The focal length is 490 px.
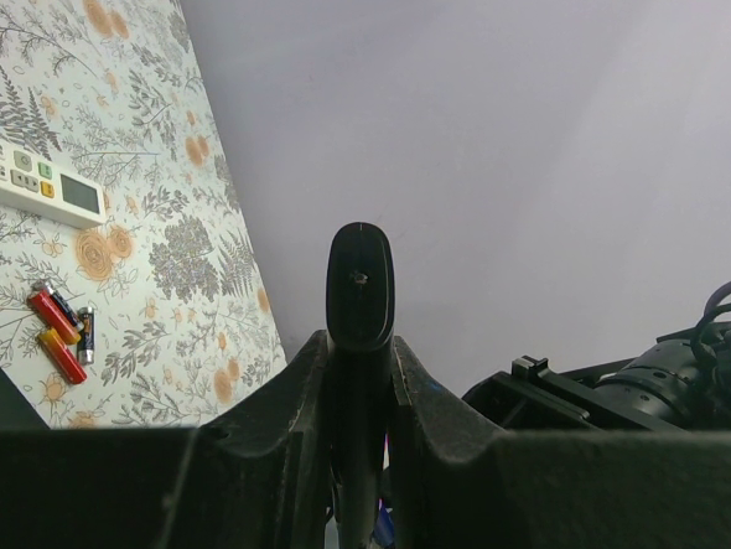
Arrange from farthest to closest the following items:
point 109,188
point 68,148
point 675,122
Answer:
point 675,122 > point 109,188 > point 68,148

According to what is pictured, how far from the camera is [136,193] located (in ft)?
1.556

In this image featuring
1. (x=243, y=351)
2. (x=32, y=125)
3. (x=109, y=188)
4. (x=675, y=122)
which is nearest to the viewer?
(x=32, y=125)

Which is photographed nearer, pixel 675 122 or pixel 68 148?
pixel 68 148

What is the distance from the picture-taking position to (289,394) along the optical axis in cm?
9.4

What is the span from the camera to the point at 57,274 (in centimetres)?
34.5

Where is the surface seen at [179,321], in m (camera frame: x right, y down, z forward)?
(-0.190, 0.048, 0.492)

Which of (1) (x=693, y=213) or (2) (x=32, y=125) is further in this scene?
(1) (x=693, y=213)

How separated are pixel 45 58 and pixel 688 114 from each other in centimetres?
80.2

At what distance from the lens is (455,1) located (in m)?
0.728

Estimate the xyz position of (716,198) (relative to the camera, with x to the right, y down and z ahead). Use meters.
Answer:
(0.527, -0.113, 0.723)

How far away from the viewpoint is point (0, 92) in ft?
1.106

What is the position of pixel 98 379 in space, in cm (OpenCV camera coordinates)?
(-20.0, 7.9, 35.9)

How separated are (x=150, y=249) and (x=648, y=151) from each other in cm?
69.9

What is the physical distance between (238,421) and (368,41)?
30.28 inches

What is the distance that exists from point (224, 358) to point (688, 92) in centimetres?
74.7

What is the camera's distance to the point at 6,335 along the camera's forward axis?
29.3 centimetres

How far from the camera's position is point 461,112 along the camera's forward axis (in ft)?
2.450

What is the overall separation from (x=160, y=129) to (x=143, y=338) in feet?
0.865

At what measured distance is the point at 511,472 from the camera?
0.031m

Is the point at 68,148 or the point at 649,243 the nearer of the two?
the point at 68,148

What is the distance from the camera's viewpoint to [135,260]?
1.462ft

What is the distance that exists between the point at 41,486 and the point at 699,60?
897 millimetres
